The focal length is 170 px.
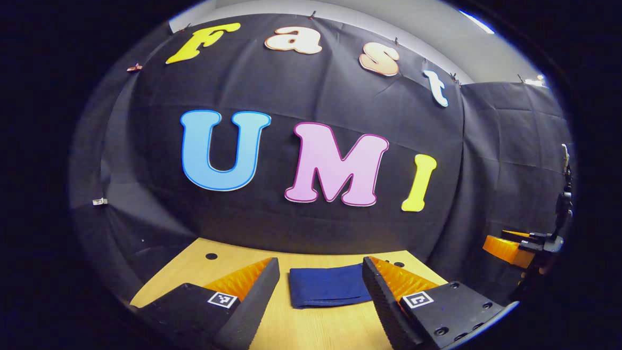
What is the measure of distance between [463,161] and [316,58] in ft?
3.049

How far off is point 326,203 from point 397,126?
0.444 meters

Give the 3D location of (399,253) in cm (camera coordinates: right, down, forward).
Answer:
(45.1, 45.7, 70.7)

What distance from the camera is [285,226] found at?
62.0 centimetres

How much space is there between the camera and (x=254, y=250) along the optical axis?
669 mm

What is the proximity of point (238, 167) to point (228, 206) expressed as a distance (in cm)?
17.9

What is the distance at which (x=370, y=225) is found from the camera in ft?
2.142

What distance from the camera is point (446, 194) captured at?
687 millimetres

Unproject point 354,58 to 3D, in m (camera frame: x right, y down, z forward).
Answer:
(0.162, -0.538, 0.518)

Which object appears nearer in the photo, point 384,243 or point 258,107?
point 258,107

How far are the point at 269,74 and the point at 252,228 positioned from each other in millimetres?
657

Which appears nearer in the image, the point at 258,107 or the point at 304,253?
the point at 258,107

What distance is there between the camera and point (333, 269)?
58.1 cm

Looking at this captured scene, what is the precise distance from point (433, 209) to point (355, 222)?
1.463 ft

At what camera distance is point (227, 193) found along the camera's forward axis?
55.5 centimetres

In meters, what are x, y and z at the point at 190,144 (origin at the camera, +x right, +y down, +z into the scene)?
(-0.430, -0.128, 0.491)

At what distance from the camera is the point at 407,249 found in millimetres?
729

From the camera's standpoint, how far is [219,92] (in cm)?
47.5

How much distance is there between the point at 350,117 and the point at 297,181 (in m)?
0.315

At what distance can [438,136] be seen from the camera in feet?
2.049

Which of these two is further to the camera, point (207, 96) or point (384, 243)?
point (384, 243)
